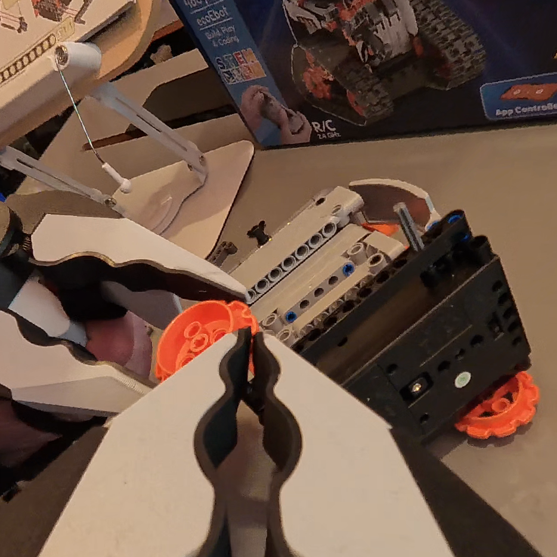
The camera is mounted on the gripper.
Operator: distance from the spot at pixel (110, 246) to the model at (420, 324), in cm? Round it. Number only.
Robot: 12
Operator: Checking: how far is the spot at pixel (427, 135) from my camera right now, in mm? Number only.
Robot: 397
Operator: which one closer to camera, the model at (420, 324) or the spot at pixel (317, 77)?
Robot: model at (420, 324)
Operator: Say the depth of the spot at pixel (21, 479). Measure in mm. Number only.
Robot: 273
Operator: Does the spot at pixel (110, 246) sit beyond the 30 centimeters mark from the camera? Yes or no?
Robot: No.
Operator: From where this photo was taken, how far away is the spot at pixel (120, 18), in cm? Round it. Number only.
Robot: 36
